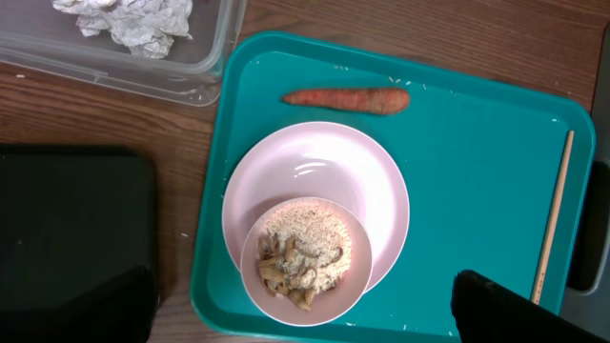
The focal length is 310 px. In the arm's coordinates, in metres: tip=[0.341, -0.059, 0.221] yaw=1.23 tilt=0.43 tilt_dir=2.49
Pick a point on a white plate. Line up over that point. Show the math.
White plate: pixel (318, 160)
Where the gripper would land: (274, 195)
Offset right in the picture ≈ 0.045 m
Offset up in the picture ≈ 0.036 m
Picture right, in the arm's axes = (cos(yaw), sin(yaw)) = (cos(1.23), sin(1.23)) = (0.334, 0.942)
Picture up, in the arm's axes = (-sin(yaw), cos(yaw)) = (-0.942, 0.334)
Move = offset right × picture right + offset up × picture up = 0.045 × (0.334, 0.942) + 0.036 × (-0.942, 0.334) = (-0.019, 0.054) m
Target = tip + move = (0.341, -0.059) + (-0.019, 0.054) = (0.322, -0.005) m
Distance to move = √((-0.019)² + 0.054²) = 0.057 m
Already lined up (within 0.02 m)? 0.057 ≥ 0.02, so no
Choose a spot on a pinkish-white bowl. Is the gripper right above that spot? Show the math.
Pinkish-white bowl: pixel (334, 303)
Where the gripper would land: (274, 195)
Offset right in the picture ≈ 0.059 m
Offset up in the picture ≈ -0.103 m
Picture right, in the arm's axes = (cos(yaw), sin(yaw)) = (cos(1.23), sin(1.23)) = (0.334, 0.942)
Picture up, in the arm's axes = (-sin(yaw), cos(yaw)) = (-0.942, 0.334)
Move = offset right × picture right + offset up × picture up = 0.059 × (0.334, 0.942) + (-0.103) × (-0.942, 0.334) = (0.117, 0.021) m
Target = tip + move = (0.341, -0.059) + (0.117, 0.021) = (0.458, -0.038) m
Distance to move = √(0.117² + 0.021²) = 0.119 m
Lined up (within 0.02 m)? 0.119 ≥ 0.02, so no
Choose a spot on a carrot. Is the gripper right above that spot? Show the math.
Carrot: pixel (384, 101)
Where the gripper would land: (274, 195)
Offset right in the picture ≈ 0.104 m
Offset up in the picture ≈ 0.093 m
Picture right, in the arm's axes = (cos(yaw), sin(yaw)) = (cos(1.23), sin(1.23)) = (0.334, 0.942)
Picture up, in the arm's axes = (-sin(yaw), cos(yaw)) = (-0.942, 0.334)
Move = offset right × picture right + offset up × picture up = 0.104 × (0.334, 0.942) + 0.093 × (-0.942, 0.334) = (-0.053, 0.129) m
Target = tip + move = (0.341, -0.059) + (-0.053, 0.129) = (0.288, 0.070) m
Distance to move = √((-0.053)² + 0.129²) = 0.139 m
Lined up (within 0.02 m)? 0.139 ≥ 0.02, so no
